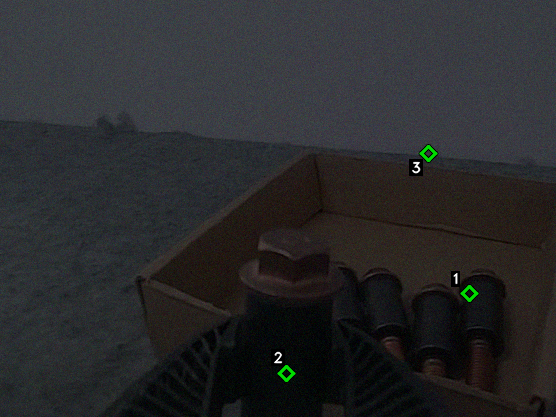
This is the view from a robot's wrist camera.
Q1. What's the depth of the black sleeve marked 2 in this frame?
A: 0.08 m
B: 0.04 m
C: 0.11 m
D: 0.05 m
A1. C

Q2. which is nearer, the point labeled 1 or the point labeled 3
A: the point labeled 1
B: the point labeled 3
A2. A

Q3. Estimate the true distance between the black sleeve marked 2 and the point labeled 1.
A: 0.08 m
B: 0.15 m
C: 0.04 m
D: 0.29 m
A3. B

